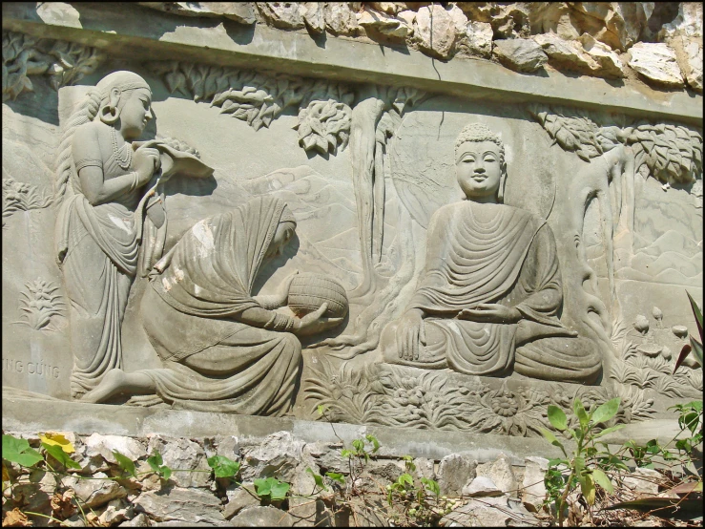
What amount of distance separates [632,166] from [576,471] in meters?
3.11

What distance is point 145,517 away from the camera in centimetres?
768

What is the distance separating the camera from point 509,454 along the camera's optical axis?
8.84 meters

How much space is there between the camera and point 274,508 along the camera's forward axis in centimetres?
784

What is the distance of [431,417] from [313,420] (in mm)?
752

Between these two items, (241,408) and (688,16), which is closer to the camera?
(241,408)

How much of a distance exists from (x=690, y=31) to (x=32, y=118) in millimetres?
5017

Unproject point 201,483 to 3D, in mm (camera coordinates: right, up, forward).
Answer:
(-850, -1234, 7938)

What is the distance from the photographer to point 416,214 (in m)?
9.52

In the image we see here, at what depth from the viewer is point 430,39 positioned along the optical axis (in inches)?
381

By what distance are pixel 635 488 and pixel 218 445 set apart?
101 inches

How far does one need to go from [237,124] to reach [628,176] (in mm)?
2903

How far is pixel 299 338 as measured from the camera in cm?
886

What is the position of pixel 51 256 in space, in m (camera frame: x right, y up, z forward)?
(-1.82, 0.05, 8.52)

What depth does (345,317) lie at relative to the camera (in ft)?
29.7

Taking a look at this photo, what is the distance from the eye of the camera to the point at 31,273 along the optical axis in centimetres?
843

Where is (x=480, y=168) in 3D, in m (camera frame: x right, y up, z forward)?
(0.86, 0.65, 9.52)

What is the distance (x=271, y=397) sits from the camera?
8586 millimetres

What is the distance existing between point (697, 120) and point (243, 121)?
3480 mm

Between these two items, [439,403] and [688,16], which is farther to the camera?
[688,16]
